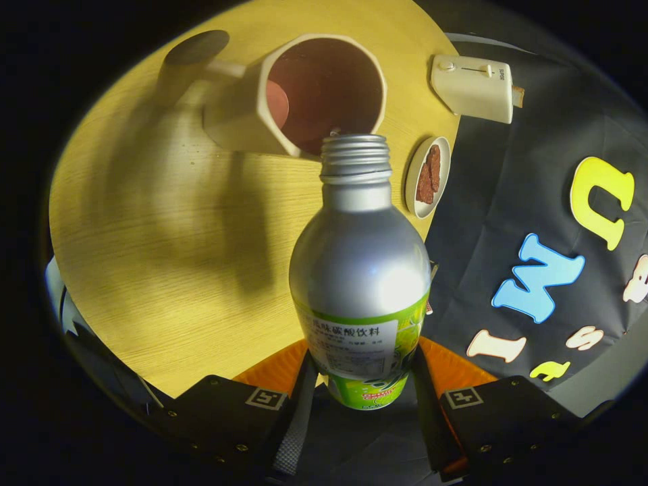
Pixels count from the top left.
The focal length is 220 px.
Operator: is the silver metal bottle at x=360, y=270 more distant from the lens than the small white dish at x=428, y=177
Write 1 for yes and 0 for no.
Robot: 0
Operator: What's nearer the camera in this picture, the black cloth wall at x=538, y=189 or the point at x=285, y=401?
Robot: the point at x=285, y=401
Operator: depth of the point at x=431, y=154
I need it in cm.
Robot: about 39.2 cm
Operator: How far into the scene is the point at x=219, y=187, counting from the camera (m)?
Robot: about 0.196 m
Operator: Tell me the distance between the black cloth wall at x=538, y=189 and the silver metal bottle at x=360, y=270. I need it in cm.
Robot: about 78.9 cm
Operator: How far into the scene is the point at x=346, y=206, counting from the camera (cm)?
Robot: about 8.1 cm
